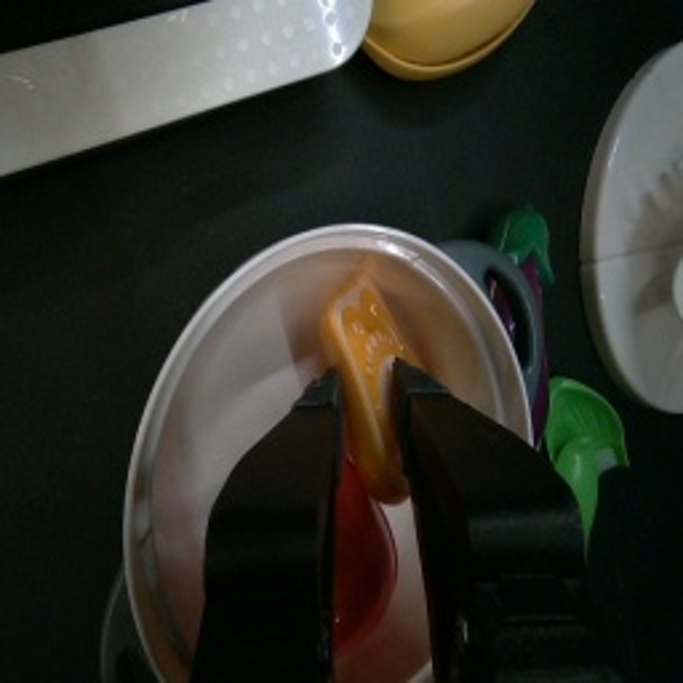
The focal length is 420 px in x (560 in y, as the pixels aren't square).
Could you check if the spot at (x=350, y=185) is closer to the camera than 400 millimetres?
yes
Could you check if the spot at (x=529, y=124) is closer to the camera than 300 millimetres?
yes
Could you check if the spot at (x=598, y=182) is closer to the camera than 100 millimetres?
no
